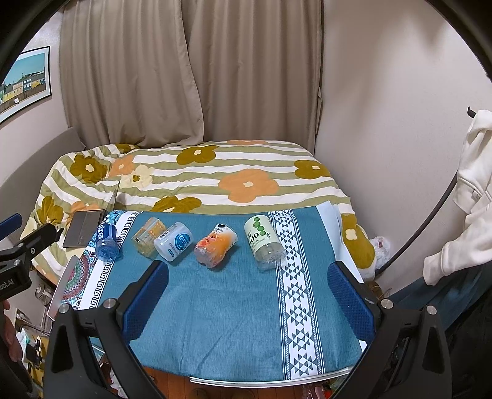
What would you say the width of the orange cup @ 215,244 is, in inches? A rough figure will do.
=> roughly 2 in
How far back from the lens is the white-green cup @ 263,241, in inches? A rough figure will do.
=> roughly 14 in
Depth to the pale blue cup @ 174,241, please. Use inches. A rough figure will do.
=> roughly 14 in
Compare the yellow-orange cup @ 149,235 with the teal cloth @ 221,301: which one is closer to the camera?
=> the teal cloth
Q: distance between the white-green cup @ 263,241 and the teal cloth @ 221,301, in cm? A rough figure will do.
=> roughly 14 cm
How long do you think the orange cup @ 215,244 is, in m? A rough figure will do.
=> roughly 0.10 m
